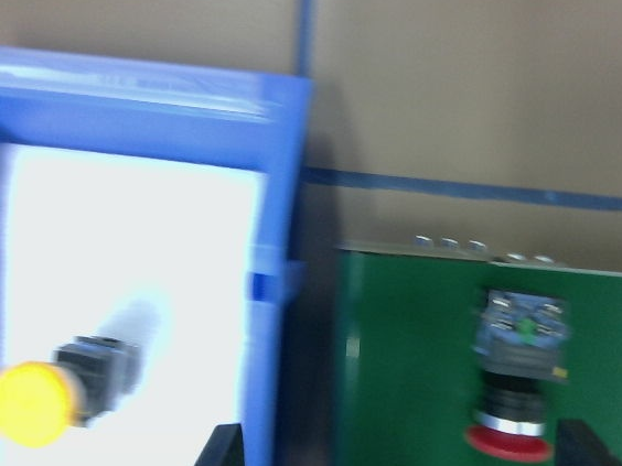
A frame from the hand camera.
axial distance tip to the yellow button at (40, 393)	62 millimeters.
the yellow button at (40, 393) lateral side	Left.
